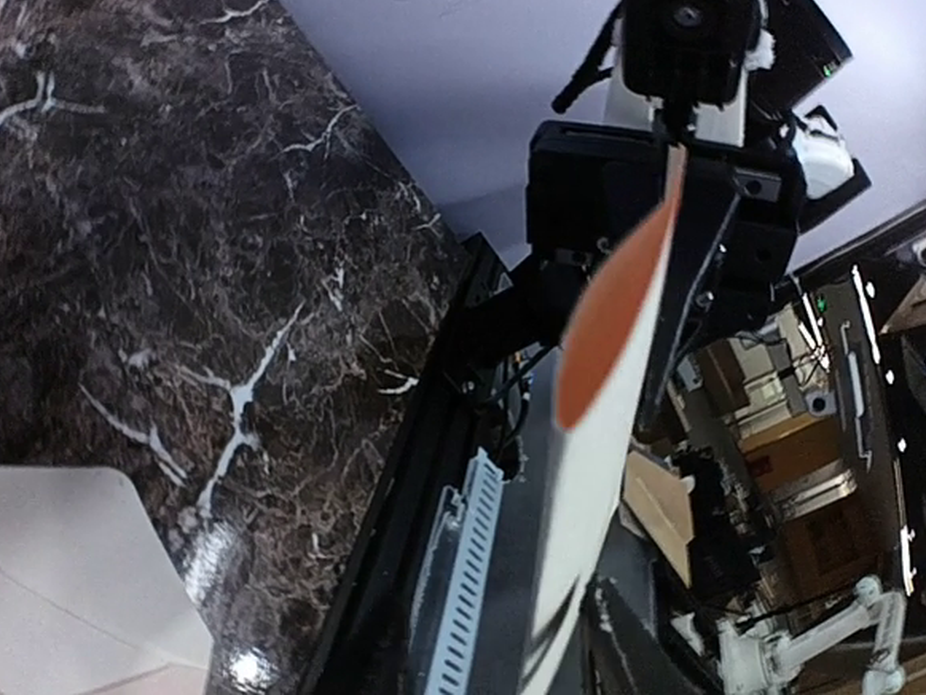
In the image from the wrist camera, what shift lines the gripper up on the cream envelope at (93,614) in cm? Round it. Return JSON. Positive means left and down.
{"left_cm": 16, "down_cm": 9}
Ignoring left-right and up-down, how far ahead of the fingers along the approach axis is the cream envelope at (93,614) in cm? Round it. Return JSON.
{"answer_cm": 3}
